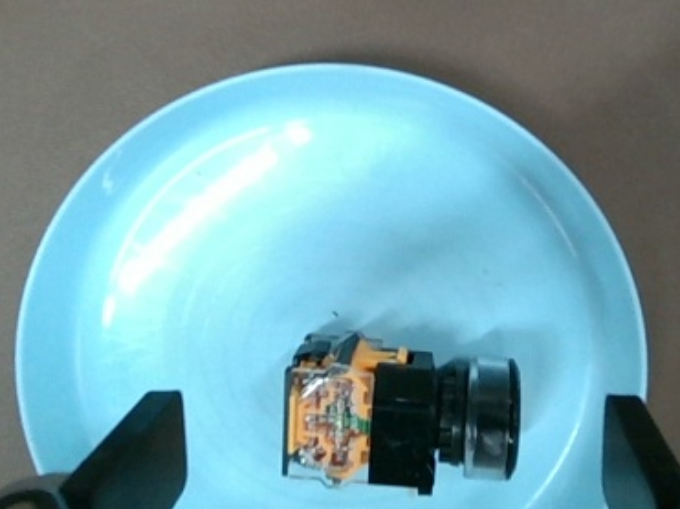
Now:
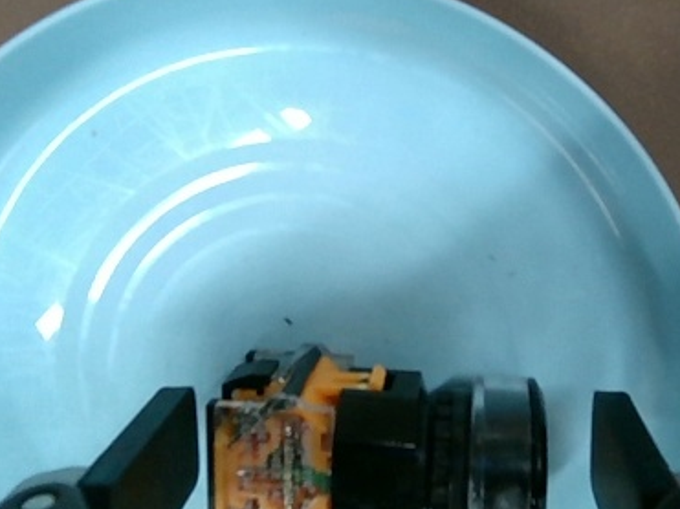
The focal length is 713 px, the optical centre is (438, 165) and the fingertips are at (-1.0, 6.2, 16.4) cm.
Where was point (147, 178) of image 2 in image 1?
[236, 208]
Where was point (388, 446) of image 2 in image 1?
[410, 402]
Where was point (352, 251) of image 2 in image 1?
[383, 263]
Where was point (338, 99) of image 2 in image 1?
[374, 155]
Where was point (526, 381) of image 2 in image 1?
[508, 361]
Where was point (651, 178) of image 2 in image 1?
[599, 219]
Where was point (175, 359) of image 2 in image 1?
[251, 339]
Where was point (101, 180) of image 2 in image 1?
[201, 209]
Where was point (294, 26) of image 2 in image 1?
[339, 105]
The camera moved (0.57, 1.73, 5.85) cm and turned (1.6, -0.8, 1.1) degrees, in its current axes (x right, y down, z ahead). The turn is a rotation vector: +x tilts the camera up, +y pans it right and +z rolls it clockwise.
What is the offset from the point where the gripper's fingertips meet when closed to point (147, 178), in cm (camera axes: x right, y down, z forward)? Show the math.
In image 1: (236, 208)
Lens distortion: small
With the camera's turn undone = (236, 208) rotated by (-1.6, 0.8, -1.1) degrees = (247, 232)
Disparity in x = 247 - 147 = 100 px
Pixels from centre = 247 - 438 = -191 px
Depth = (focal length × move right - pixels from centre × move ahead) / disparity = (713 × 0.57 - (-191) × 5.85) / 100 = (406.41 - (-1117.35)) / 100 = 1523.76 / 100 = 15.2 cm
Right of the camera = (x - centre x) × depth / focal length = (147 - 438) × 15.2 / 713 = -6.2 cm
Down from the camera = (y - centre y) × depth / focal length = (178 - 165) × 15.2 / 713 = 0.3 cm
From the fingertips = (right, down, depth) - fingertips = (-6.2, 0.3, 15.2) - (-1.0, 6.2, 16.4) = (-5.2, -5.9, -1.2) cm
Between the fingers? no
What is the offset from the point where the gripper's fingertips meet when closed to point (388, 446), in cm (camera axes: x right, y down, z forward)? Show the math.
In image 1: (410, 402)
Lens distortion: small
With the camera's turn undone = (410, 402) rotated by (-1.6, 0.8, -1.1) degrees = (425, 425)
Disparity in x = 425 - 388 = 37 px
Pixels from centre = 425 - 438 = -13 px
Depth = (focal length × move right - pixels from centre × move ahead) / disparity = (713 × 0.57 - (-13) × 5.85) / 37 = (406.41 - (-76.05)) / 37 = 482.46 / 37 = 13.0 cm
Right of the camera = (x - centre x) × depth / focal length = (388 - 438) × 13.0 / 713 = -0.9 cm
Down from the camera = (y - centre y) × depth / focal length = (446 - 165) × 13.0 / 713 = 5.1 cm
From the fingertips = (right, down, depth) - fingertips = (-0.9, 5.1, 13.0) - (-1.0, 6.2, 16.4) = (0.1, -1.1, -3.4) cm
Between the fingers? maybe
